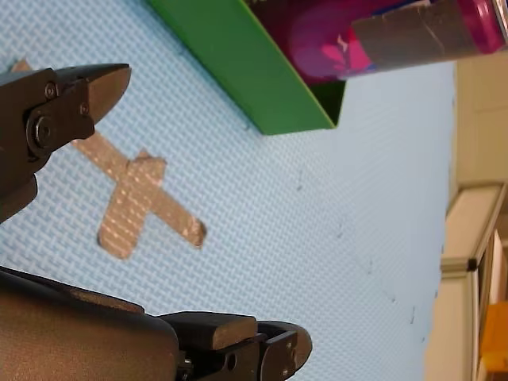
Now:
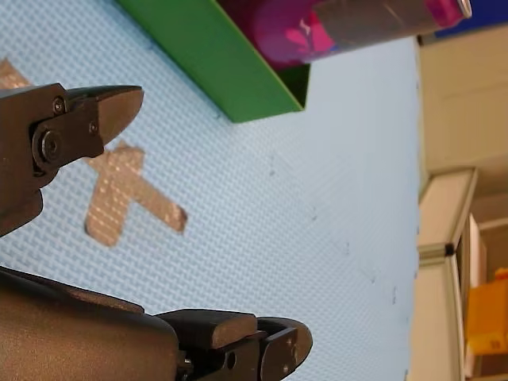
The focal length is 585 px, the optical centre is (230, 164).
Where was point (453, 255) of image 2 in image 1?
[475, 271]
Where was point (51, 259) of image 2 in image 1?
[59, 270]
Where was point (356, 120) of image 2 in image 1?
[390, 135]
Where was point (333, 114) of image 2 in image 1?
[367, 128]
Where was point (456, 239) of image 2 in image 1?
[480, 254]
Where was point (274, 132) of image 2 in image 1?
[304, 146]
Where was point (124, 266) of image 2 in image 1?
[136, 279]
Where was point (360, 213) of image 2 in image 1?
[386, 230]
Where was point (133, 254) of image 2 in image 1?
[147, 267]
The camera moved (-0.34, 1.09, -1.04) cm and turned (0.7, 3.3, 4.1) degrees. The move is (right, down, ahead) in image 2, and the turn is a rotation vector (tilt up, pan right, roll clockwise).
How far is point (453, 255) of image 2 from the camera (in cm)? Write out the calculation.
In image 1: (475, 271)
Lens distortion: too large to triangulate
Depth by eye ≈ 116.3 cm
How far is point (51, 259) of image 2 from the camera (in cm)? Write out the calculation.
In image 1: (59, 270)
Lens distortion: too large to triangulate
Depth by eye ≈ 21.7 cm
